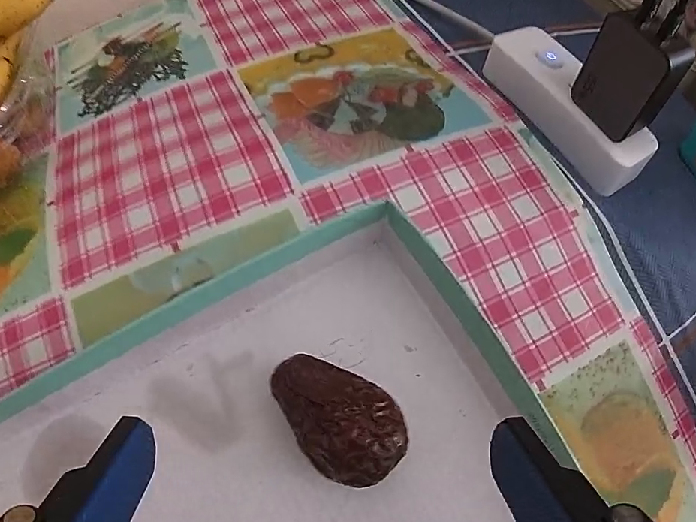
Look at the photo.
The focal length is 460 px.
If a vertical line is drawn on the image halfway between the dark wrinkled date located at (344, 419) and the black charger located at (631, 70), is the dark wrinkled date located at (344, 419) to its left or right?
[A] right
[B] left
B

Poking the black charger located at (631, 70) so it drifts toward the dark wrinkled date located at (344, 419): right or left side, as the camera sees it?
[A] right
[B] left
A

